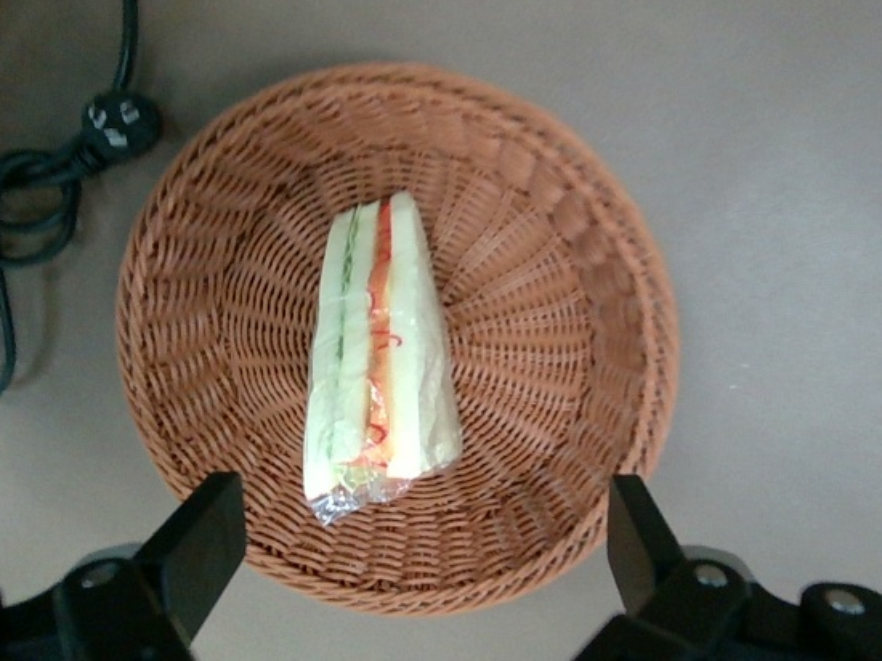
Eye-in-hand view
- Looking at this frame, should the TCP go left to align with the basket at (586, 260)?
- No.
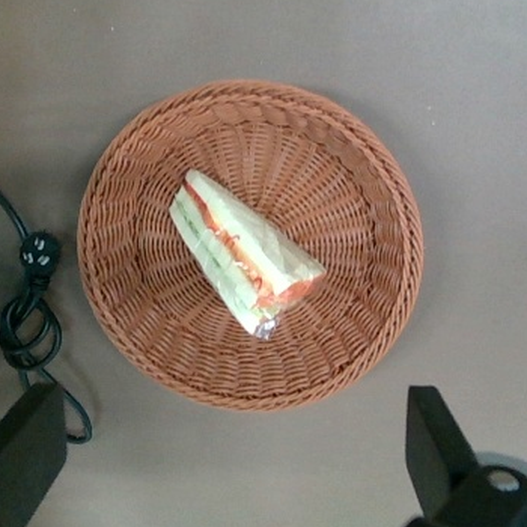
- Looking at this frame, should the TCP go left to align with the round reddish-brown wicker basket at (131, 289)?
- Yes.
